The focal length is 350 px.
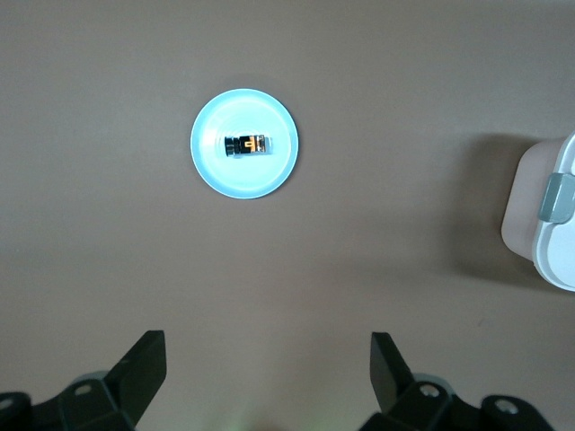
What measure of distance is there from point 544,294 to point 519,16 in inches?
18.80

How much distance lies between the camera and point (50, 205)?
0.64 metres

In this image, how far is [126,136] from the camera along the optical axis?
2.022ft

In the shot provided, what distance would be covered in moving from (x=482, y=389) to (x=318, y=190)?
0.49m

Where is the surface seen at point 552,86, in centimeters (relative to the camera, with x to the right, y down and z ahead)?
(43.7, -22.1, 57.5)

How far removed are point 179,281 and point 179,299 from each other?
35 mm

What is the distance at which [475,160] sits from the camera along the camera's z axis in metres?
0.60

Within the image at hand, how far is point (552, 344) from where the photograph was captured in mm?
637

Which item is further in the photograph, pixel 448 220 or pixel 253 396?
pixel 253 396

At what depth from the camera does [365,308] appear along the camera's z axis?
643 mm

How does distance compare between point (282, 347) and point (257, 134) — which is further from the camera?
point (282, 347)

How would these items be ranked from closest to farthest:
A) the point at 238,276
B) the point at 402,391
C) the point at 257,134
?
1. the point at 402,391
2. the point at 257,134
3. the point at 238,276

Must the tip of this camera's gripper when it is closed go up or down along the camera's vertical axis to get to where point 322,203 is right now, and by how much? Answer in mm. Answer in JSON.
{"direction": "up", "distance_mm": 91}

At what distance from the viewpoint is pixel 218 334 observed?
2.174 ft

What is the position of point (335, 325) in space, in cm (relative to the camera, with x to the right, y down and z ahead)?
(8.5, 19.8, 65.0)

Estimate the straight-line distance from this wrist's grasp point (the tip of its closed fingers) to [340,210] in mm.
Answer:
472

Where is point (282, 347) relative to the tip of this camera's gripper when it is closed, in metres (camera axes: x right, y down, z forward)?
(-0.004, 0.182, 0.497)

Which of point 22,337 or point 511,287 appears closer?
point 511,287

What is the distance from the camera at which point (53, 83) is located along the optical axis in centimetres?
60.8

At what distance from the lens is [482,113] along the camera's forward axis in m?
0.59

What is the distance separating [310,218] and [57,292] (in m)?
0.51

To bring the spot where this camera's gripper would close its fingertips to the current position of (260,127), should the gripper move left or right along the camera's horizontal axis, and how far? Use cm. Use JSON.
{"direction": "left", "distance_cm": 4.2}

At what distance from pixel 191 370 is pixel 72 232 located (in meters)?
0.35

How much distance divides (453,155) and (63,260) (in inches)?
29.05

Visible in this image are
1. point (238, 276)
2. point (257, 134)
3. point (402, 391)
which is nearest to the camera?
point (402, 391)

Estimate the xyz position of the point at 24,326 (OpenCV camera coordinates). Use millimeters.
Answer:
(-521, 210, 677)

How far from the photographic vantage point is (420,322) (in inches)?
25.30
